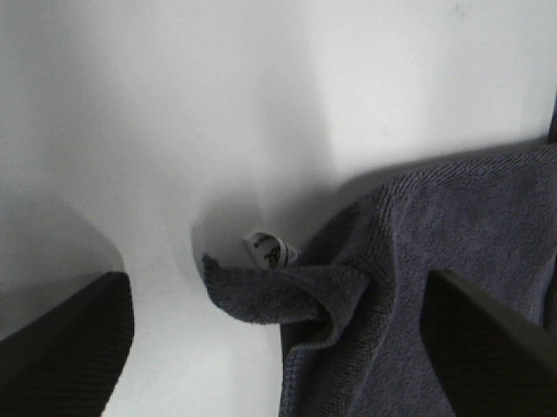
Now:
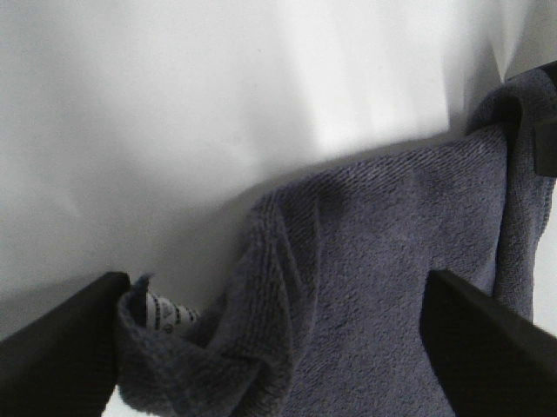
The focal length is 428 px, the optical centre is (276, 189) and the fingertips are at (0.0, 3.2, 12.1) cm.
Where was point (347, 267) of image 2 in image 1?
[448, 247]
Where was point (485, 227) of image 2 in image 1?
[554, 224]
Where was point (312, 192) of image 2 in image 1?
[438, 179]
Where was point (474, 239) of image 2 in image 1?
[544, 235]
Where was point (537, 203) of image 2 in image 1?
out of view
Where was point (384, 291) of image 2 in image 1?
[469, 272]
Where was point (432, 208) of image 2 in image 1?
[517, 206]
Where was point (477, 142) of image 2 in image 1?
out of view
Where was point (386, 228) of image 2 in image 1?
[481, 219]
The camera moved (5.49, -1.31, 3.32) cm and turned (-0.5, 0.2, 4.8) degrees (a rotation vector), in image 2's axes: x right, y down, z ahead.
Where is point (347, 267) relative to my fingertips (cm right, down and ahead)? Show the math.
Same point in image 1: (448, 247)
Lens distortion: small
Corrected for the turn = (448, 247) rotated by (0.5, -0.2, -4.8) degrees = (450, 229)
Disparity in x = 450 - 347 = 103 px
Pixels from centre = 450 - 276 = 174 px
Depth = (focal length · move right - pixels from centre · move ahead) / disparity = (428 · 5.49 - 174 · 3.32) / 103 = (2349.72 - 577.68) / 103 = 1772.04 / 103 = 17.2 cm
Right of the camera = (x - centre x) · depth / focal length = (347 - 276) · 17.2 / 428 = 2.9 cm
Down from the camera = (y - centre y) · depth / focal length = (267 - 189) · 17.2 / 428 = 3.1 cm
From the fingertips = (right, down, depth) - fingertips = (2.9, 3.1, 17.2) - (0.0, 3.2, 12.1) = (2.9, -0.1, 5.1) cm
If I closed now, would that point be between the fingertips? no
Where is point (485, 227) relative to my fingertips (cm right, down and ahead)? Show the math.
Same point in image 1: (554, 224)
Lens distortion: small
Corrected for the turn = (554, 224) rotated by (0.5, -0.2, -4.8) degrees = (554, 197)
Disparity in x = 554 - 485 = 69 px
Pixels from centre = 554 - 276 = 278 px
Depth = (focal length · move right - pixels from centre · move ahead) / disparity = (428 · 5.49 - 278 · 3.32) / 69 = (2349.72 - 922.96) / 69 = 1426.76 / 69 = 20.7 cm
Right of the camera = (x - centre x) · depth / focal length = (485 - 276) · 20.7 / 428 = 10.1 cm
Down from the camera = (y - centre y) · depth / focal length = (227 - 189) · 20.7 / 428 = 1.8 cm
From the fingertips = (right, down, depth) - fingertips = (10.1, 1.8, 20.7) - (0.0, 3.2, 12.1) = (10.1, -1.4, 8.6) cm
If I closed now, would that point be between the fingertips? no
